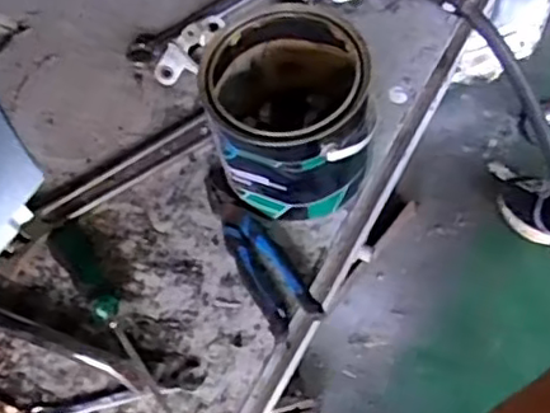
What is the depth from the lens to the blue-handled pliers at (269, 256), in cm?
78.4
